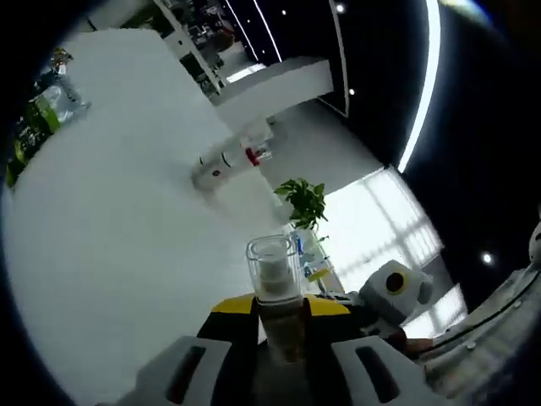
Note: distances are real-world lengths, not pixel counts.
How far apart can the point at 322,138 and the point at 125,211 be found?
335.7 cm

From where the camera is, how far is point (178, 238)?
0.217 meters

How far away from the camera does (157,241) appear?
0.574ft

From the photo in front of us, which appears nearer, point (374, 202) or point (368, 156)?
point (374, 202)

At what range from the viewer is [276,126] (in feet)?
11.071

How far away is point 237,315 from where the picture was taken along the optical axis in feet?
0.272

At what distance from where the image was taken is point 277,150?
3144 mm

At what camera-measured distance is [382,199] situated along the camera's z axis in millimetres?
2416

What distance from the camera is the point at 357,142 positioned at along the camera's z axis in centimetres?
282.8

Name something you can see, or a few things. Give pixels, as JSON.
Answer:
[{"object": "white bench", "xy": [110, 245]}]

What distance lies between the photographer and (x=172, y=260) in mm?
183

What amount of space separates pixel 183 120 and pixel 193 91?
412 mm

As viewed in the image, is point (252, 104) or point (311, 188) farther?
point (252, 104)

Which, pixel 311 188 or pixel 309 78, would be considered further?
pixel 309 78

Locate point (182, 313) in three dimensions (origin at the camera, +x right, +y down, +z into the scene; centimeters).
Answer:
(-10.6, 10.9, 15.3)

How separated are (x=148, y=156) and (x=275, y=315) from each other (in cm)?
27.6

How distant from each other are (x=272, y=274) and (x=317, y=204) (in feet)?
3.661

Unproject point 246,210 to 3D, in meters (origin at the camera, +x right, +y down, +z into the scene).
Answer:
(-0.108, -0.014, 0.592)
